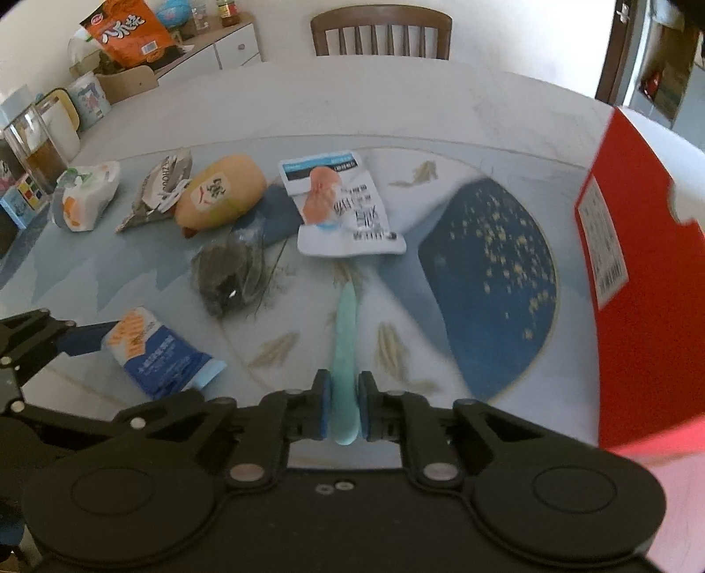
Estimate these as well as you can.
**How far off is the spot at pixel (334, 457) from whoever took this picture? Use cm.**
15.9 centimeters

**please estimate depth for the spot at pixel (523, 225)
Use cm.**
22.8 centimeters

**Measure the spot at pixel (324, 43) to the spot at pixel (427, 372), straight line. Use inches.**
42.7 inches

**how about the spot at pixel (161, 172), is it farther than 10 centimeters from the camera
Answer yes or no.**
Yes

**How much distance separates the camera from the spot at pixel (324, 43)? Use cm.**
81.2 centimeters

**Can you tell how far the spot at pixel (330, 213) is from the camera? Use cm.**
22.9 centimeters

